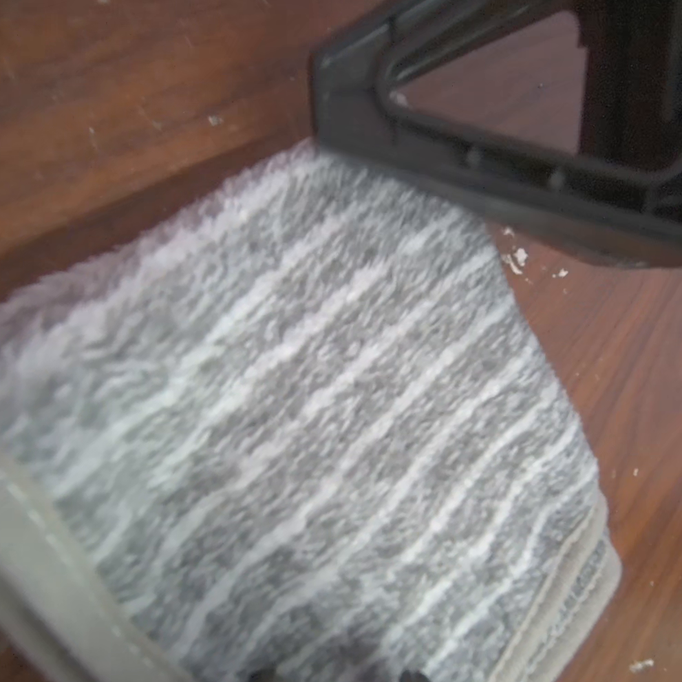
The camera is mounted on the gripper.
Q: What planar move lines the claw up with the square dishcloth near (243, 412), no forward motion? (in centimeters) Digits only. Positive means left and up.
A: (+1.7, +4.6)
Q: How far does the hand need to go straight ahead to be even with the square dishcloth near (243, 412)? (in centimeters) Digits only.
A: 1.7
